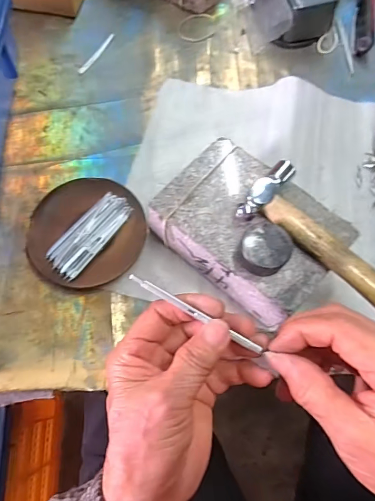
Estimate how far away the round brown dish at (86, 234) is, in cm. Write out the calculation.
Edges: (26, 236), (147, 235)
Physical span ≈ 12.2 cm
Span in pixels = √((147 - 26)² + (236 - 235)²) = 121 px
Focal length ≈ 370 px
Distance = focal length × physical span / span in pixels = 370 × 12.2 / 121 = 37.3 cm
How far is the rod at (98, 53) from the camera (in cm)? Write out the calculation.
Edges: (114, 34), (79, 73)
Physical span ≈ 6.7 cm
Span in pixels = √((114 - 79)² + (73 - 34)²) = 52 px
Distance = focal length × physical span / span in pixels = 370 × 6.7 / 52 = 47.7 cm
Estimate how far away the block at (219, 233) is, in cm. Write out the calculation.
Edges: (182, 171), (318, 284)
Physical span ≈ 16.1 cm
Span in pixels = √((318 - 182)² + (284 - 171)²) = 177 px
Distance = focal length × physical span / span in pixels = 370 × 16.1 / 177 = 33.7 cm
